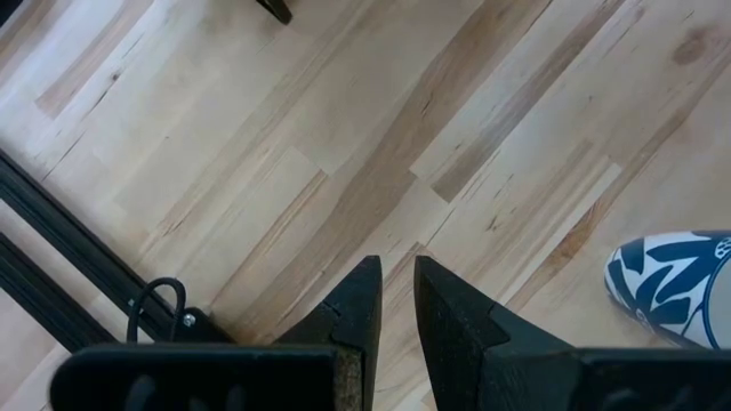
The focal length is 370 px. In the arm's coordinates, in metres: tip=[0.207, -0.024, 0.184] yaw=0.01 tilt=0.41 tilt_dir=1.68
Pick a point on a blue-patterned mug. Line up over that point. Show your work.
Blue-patterned mug: at (674, 284)
Where the gripper would land: (392, 246)
Gap right in the image: about 0.162 m
Gap up in the image: about -0.018 m
Image right, in the arm's axes = (cos(yaw), sin(yaw)) = (cos(0.01), sin(0.01)) = (1.000, 0.010)
Image up, in the arm's axes = (-sin(yaw), cos(yaw)) = (-0.010, 1.000)
Move = gap right * image right + gap up * image up = 0.162 * (1.000, 0.010) + (-0.018) * (-0.010, 1.000) = (0.162, -0.016) m
Target = tip + move = (0.207, -0.024) + (0.162, -0.016) = (0.369, -0.040) m
Distance to move = sqrt(0.162^2 + (-0.016)^2) = 0.163 m
Lined up to begin with (within 0.02 m)? 0.163 >= 0.02, so no
